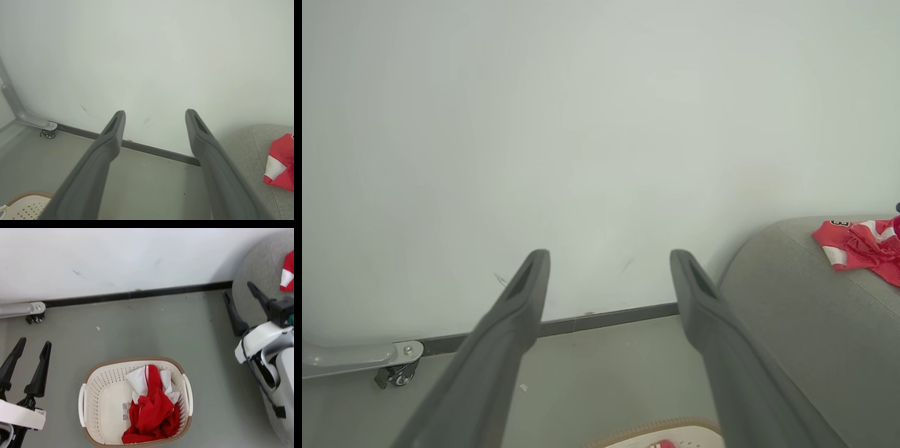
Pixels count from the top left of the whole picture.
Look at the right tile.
From this vantage point, how far off is the clothing at (x=894, y=252) in mm? Answer: around 457 mm
Estimate the distance from the camera to the seat at (x=842, y=348). Use mm. Answer: around 483 mm
Compute the depth of the spot at (x=323, y=300) in camera coordinates. Use mm. Answer: around 497 mm
